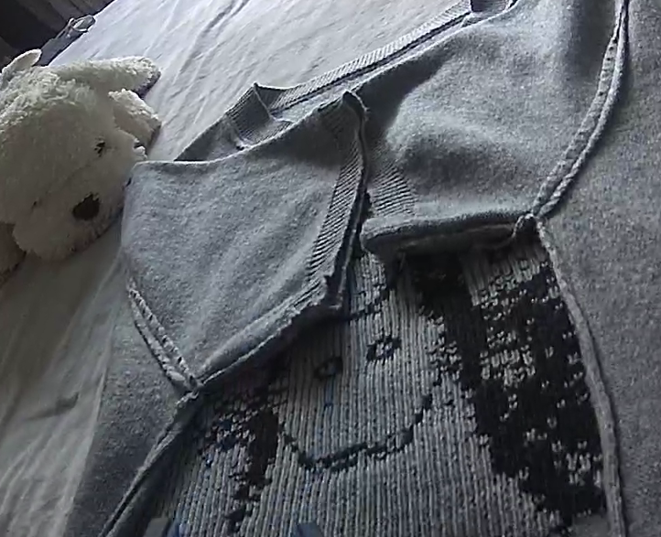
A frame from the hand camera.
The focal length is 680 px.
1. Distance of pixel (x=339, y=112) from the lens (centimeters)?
That's 33.5 centimeters.
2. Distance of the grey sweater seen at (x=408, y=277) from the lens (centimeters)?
That's 25.6 centimeters.
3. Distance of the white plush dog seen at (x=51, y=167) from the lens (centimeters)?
That's 44.5 centimeters.
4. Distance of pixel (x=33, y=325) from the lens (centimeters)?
That's 42.8 centimeters.
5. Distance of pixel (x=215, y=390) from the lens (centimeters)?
That's 26.7 centimeters.
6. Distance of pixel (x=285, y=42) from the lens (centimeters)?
That's 52.2 centimeters.
